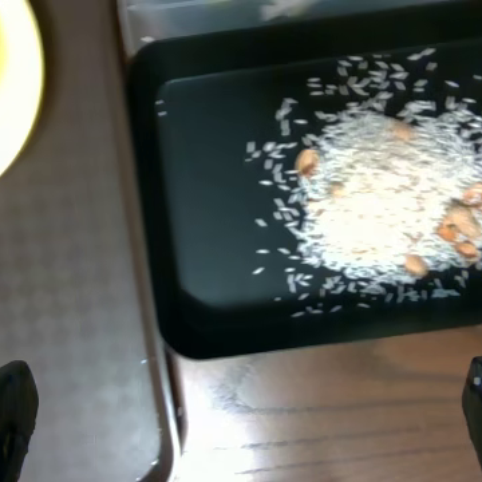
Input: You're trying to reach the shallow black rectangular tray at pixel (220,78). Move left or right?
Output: Left
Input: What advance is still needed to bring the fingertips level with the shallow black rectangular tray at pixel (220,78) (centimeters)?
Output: 23.1 cm
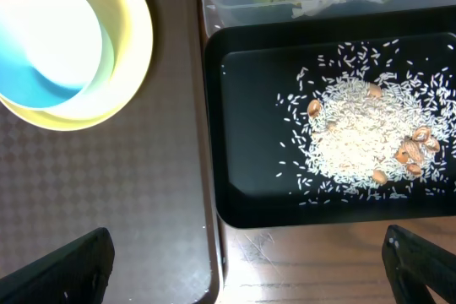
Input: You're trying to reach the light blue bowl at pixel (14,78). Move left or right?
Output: Left
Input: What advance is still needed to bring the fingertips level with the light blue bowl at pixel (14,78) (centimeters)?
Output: 20.7 cm
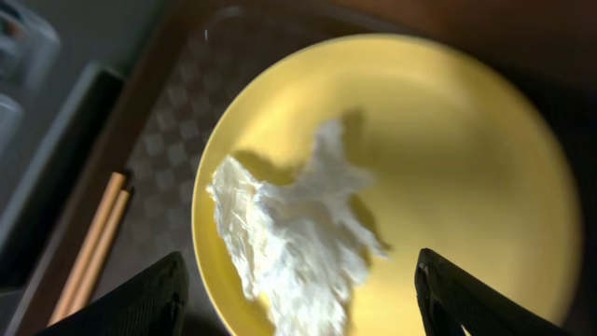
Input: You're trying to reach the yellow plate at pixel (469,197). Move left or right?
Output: Right
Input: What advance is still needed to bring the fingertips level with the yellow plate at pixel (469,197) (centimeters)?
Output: 6.5 cm
